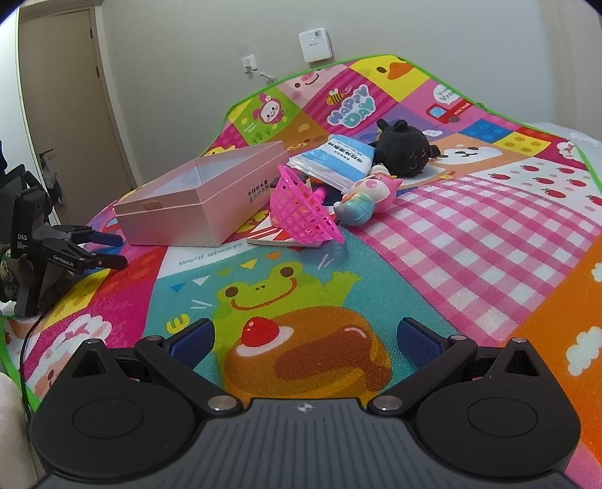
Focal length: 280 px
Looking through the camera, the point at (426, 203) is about 25.3 centimetres away.
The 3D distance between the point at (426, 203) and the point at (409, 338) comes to 18.2 centimetres.
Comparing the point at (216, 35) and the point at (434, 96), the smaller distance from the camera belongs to the point at (434, 96).
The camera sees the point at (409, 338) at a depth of 10.9 centimetres.
